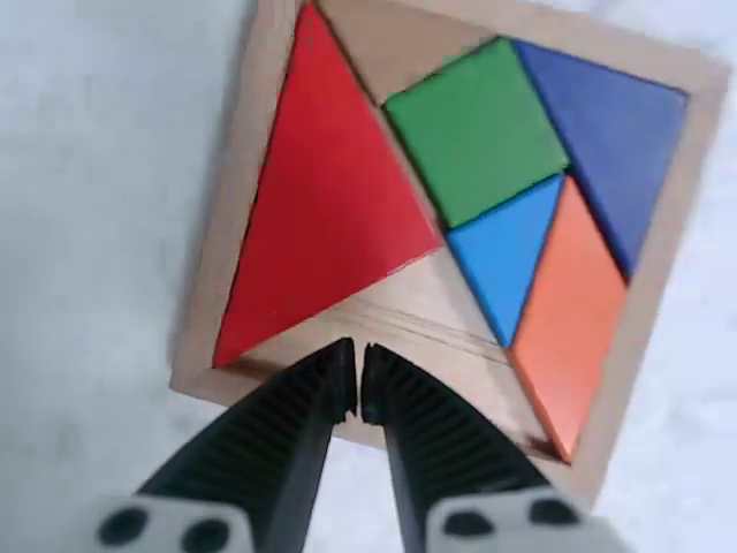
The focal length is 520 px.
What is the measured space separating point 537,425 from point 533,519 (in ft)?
0.244

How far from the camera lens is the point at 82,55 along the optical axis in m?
0.136

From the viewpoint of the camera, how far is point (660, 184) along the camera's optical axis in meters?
0.132

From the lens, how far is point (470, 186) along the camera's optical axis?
13.0cm

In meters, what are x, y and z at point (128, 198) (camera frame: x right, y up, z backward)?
(-0.067, 0.021, -0.139)

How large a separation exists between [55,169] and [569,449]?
6.10 inches

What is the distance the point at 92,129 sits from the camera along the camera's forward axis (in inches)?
5.40

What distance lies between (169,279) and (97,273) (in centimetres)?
1.9

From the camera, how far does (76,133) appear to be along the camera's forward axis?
137 millimetres

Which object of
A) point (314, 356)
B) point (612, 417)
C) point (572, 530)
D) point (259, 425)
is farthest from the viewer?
point (612, 417)

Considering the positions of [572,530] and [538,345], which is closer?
[572,530]

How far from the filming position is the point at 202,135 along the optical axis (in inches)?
5.44

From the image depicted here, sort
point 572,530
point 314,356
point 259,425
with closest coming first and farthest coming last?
point 572,530
point 259,425
point 314,356

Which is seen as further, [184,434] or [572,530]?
[184,434]

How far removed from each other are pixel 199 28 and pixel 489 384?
0.122m

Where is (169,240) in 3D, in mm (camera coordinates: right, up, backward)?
(-57, 10, -140)

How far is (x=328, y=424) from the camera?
114mm

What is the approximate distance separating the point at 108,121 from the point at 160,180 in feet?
0.066

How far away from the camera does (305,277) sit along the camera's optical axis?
135 mm

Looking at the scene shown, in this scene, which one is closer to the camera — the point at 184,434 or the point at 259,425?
the point at 259,425

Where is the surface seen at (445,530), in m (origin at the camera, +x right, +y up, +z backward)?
(0.009, -0.035, -0.072)

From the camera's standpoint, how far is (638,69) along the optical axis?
0.130 metres

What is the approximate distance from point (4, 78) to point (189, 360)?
0.088 metres
